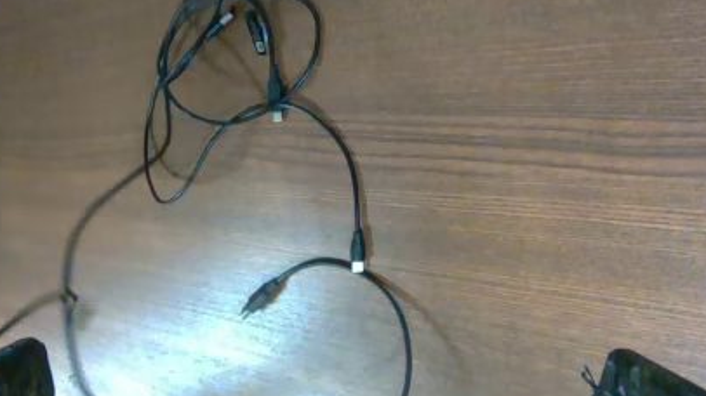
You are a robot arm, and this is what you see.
[request] If you measured from the camera, would the spot at pixel (153, 65) or the spot at pixel (19, 33) be closer? Answer in a sentence.
[reply] The spot at pixel (153, 65) is closest.
[request] how far the spot at pixel (590, 101) from the spot at pixel (153, 346)
Tell me briefly.
[reply] Looks like 45.7 cm.
[request] How far is it from the spot at pixel (703, 369) over to the spot at pixel (153, 65)? Tell me briefly.
[reply] ~46.2 cm
[request] If you measured from the camera, how much farther would the spot at pixel (73, 268) be than the spot at pixel (268, 158)? Answer in a sentence.
[reply] The gap is 18.1 cm.
[request] which one is more distant the spot at pixel (153, 346) or the spot at pixel (703, 369)
Tell me briefly.
[reply] The spot at pixel (153, 346), by depth.
[request] Checking: how far is the spot at pixel (73, 268) from the spot at pixel (19, 33)? Tell me briefly.
[reply] Roughly 27.5 cm in a straight line.
